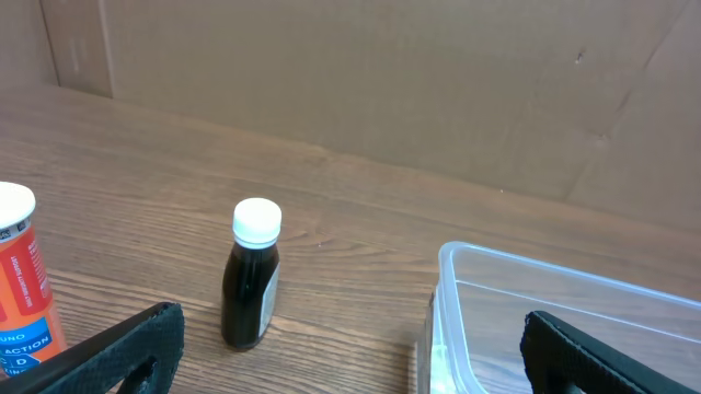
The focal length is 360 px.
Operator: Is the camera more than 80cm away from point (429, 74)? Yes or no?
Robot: No
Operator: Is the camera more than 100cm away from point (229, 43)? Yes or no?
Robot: No
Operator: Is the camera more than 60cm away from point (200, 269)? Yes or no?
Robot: No
